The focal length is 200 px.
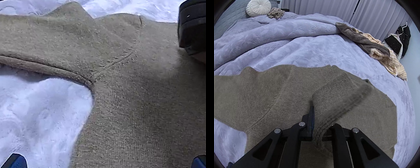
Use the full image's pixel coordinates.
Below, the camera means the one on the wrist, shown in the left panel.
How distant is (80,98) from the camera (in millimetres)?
178

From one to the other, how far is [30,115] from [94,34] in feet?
0.42

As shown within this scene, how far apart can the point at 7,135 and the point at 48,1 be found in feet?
0.86

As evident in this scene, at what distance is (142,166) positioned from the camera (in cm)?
13.0

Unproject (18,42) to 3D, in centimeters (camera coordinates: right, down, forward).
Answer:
(-9.6, -4.8, 20.7)

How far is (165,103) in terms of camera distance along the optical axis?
0.590 feet

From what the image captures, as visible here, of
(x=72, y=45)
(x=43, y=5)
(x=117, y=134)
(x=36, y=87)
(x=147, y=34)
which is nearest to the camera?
(x=117, y=134)

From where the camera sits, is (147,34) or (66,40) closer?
(66,40)

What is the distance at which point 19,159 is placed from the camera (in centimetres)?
10.0

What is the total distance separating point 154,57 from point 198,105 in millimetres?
79

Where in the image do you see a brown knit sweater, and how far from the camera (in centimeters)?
(138, 123), 15.8 centimeters

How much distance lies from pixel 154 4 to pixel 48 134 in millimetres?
364

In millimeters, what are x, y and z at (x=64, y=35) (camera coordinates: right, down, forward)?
(-47, -60, 235)

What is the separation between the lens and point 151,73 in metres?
0.21

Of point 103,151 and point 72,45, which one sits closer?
point 103,151

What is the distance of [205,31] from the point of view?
11.0 cm

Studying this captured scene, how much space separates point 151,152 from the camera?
140mm

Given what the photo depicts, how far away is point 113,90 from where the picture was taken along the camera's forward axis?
0.586ft
